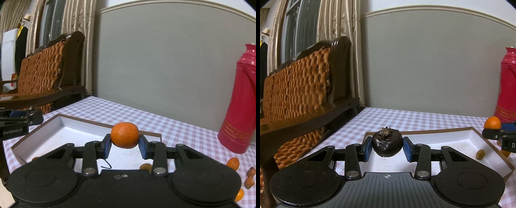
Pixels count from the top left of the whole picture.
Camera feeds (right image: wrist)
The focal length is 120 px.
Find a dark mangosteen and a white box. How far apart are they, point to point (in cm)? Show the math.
Dark mangosteen: pixel (387, 144), depth ≈ 13.2 cm
White box: pixel (449, 132), depth ≈ 31.1 cm
Difference across the image ≈ 18.0 cm
Depth difference = 31.1 − 13.2 = 17.9 cm
Total distance = √(difference across the image² + depth difference²) = √(18.0² + 17.9²) = 25.4 cm
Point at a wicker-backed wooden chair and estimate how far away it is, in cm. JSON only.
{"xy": [300, 89], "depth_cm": 56.9}
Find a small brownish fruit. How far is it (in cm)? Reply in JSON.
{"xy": [480, 154], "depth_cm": 22.2}
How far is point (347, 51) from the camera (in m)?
0.553
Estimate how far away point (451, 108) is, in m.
0.554
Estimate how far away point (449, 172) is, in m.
0.057
